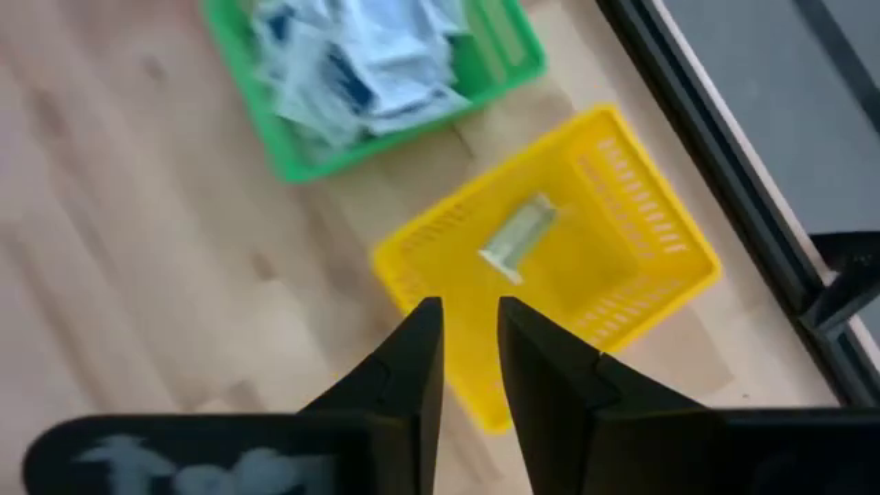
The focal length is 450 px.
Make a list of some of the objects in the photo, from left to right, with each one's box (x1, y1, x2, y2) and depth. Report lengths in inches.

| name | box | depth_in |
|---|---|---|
| green plastic basket | [202, 0, 544, 183] | 10.5 |
| small white packet | [252, 0, 296, 87] | 9.4 |
| white and blue packet | [253, 0, 468, 150] | 9.1 |
| small white packet | [275, 21, 363, 148] | 9.5 |
| small white packet | [340, 0, 434, 66] | 9.0 |
| small white packet | [359, 66, 437, 116] | 9.0 |
| small white packet | [366, 87, 469, 135] | 8.9 |
| yellow plastic basket | [374, 106, 720, 432] | 11.3 |
| small white packet | [478, 194, 557, 285] | 11.2 |
| black metal frame | [595, 0, 880, 406] | 11.2 |

